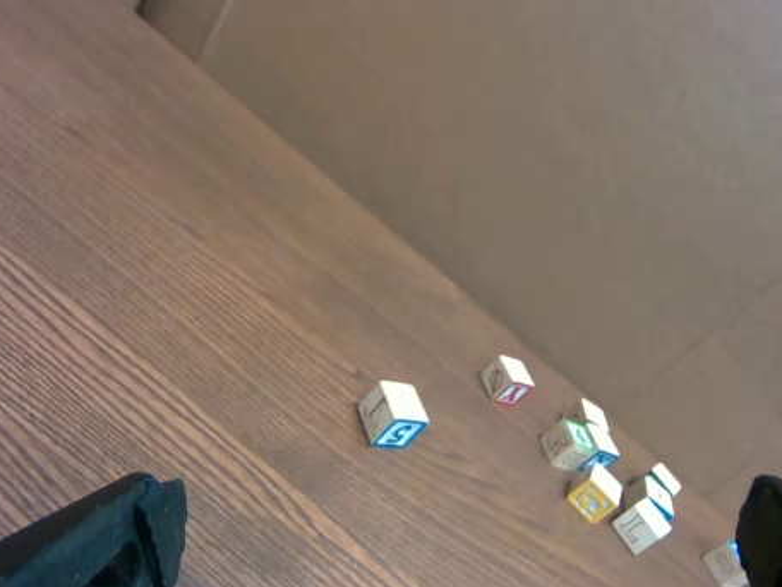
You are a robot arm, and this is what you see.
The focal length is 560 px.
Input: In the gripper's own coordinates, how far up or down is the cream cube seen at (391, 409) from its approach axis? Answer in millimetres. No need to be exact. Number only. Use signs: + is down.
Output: 135
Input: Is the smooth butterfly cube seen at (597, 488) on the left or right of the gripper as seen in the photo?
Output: right
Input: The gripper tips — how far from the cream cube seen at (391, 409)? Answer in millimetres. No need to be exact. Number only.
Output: 254
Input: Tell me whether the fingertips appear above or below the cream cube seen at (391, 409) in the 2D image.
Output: below
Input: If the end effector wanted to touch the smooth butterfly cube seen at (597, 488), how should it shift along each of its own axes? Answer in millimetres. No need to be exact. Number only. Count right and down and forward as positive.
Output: [125, 251, 266]
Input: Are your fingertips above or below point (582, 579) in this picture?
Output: above
